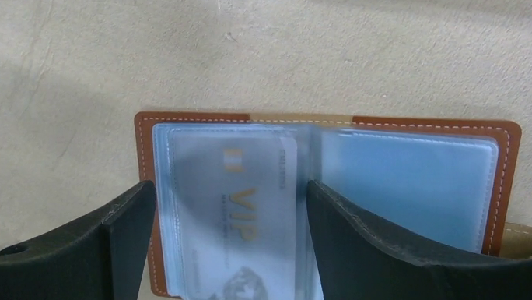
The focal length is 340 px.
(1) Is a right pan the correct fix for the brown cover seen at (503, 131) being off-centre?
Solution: Yes.
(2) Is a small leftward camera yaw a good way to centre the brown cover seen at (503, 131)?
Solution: No.
